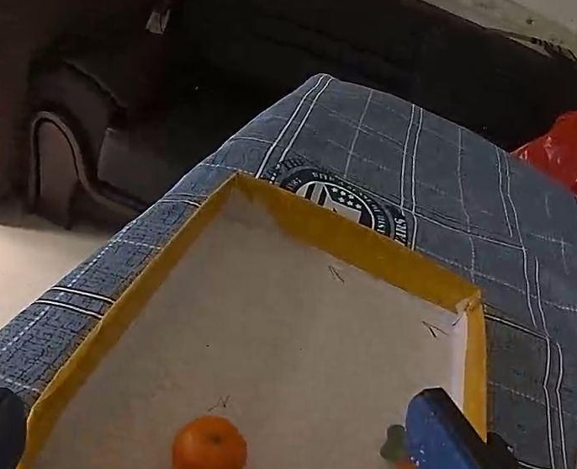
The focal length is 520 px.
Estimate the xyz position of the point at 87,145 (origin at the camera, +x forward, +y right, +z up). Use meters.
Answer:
(1.324, -0.543, 0.248)

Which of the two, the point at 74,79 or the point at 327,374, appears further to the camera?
the point at 74,79

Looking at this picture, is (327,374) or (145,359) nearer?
(145,359)

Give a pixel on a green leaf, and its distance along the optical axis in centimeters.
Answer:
[390, 440], 30.7 centimeters

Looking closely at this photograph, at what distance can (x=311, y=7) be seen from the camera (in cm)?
154.0

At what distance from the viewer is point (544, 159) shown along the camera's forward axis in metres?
1.216

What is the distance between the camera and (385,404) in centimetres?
33.4

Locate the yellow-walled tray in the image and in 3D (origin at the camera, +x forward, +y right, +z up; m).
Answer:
(469, 355), at (0.369, 0.139, -0.090)

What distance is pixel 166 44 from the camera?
1.496m

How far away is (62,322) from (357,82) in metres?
1.428

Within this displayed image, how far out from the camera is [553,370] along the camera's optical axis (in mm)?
417

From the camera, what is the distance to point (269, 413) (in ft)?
0.974

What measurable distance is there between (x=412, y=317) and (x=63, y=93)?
3.938 ft

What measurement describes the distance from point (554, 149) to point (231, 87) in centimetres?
99.3

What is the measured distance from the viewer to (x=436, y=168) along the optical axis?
27.03 inches

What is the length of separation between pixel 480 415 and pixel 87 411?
0.237 meters

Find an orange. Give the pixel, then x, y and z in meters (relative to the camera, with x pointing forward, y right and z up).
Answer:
(209,450), at (0.235, -0.037, -0.105)

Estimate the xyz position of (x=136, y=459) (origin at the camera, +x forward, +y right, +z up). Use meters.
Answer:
(0.242, -0.076, -0.117)

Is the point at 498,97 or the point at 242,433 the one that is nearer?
the point at 242,433

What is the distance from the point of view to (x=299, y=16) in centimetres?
155.1
